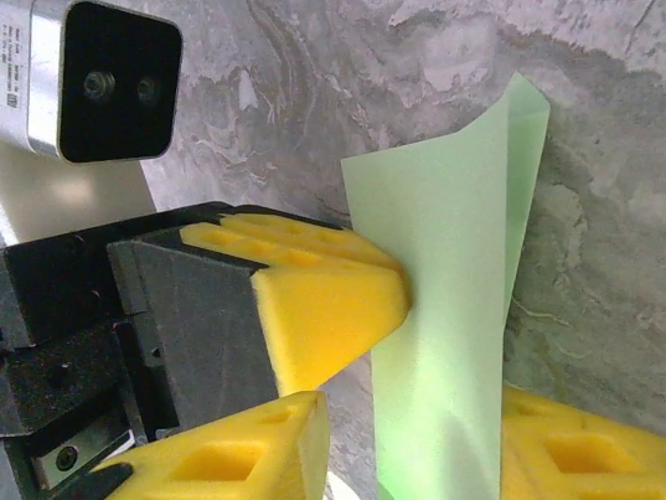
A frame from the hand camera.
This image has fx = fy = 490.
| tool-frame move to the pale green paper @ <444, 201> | 0.010 metres to the right, then 0.027 metres up, then 0.041 metres forward |
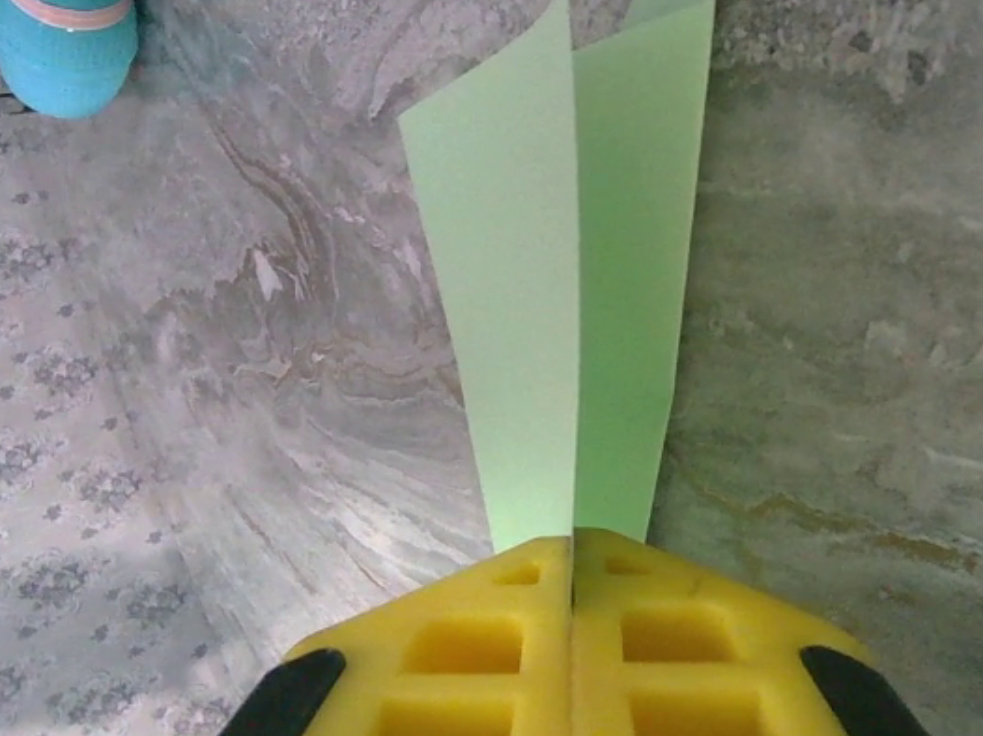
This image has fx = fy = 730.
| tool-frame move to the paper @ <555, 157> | 0.002 metres to the left, then 0.042 metres up, then 0.046 metres forward |
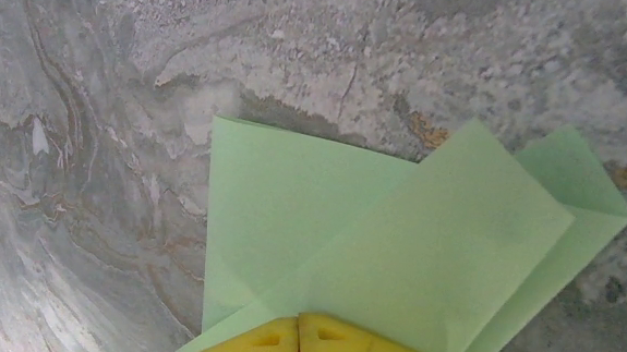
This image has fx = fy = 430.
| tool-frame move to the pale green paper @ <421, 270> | 0.021 metres to the right, then 0.025 metres up, then 0.010 metres back |
